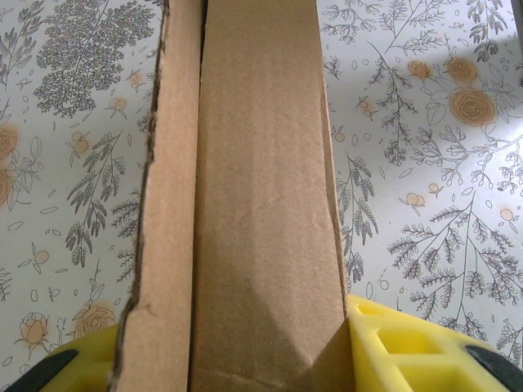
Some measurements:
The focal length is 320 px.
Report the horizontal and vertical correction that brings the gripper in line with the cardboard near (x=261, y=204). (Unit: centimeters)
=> left by 0.2 cm, up by 3.7 cm
